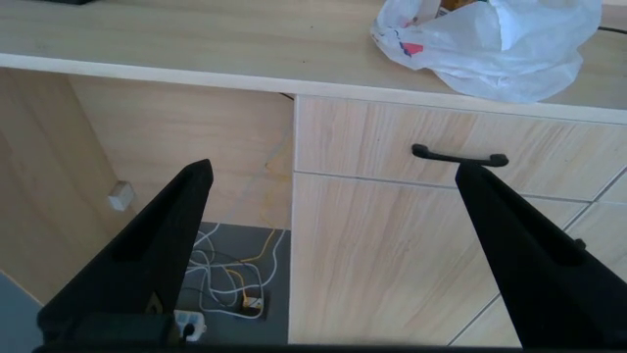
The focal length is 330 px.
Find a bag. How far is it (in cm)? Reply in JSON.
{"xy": [497, 47], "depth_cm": 30.4}
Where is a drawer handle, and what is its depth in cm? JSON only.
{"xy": [497, 161], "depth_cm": 44.2}
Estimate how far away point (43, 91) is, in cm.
86.9
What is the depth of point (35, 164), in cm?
88.3
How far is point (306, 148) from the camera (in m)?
0.464
